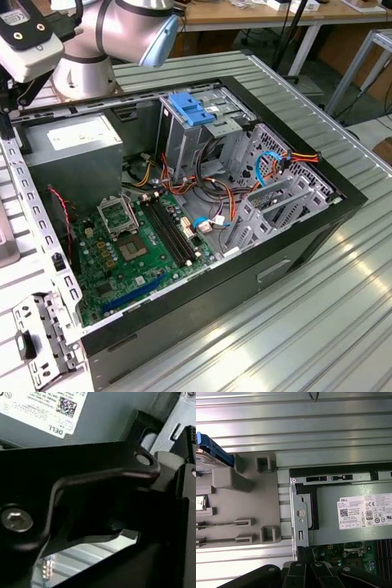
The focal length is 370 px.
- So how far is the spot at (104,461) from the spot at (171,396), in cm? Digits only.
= 10.4
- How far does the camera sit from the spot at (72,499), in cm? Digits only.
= 9.7
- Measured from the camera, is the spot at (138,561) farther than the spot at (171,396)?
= Nope
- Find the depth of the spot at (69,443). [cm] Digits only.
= 22.5
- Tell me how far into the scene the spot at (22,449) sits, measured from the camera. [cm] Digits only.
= 9.5
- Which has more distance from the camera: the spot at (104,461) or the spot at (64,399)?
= spot at (64,399)
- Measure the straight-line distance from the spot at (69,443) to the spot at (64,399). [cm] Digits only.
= 2.8
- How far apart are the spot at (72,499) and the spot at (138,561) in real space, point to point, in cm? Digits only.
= 2.5
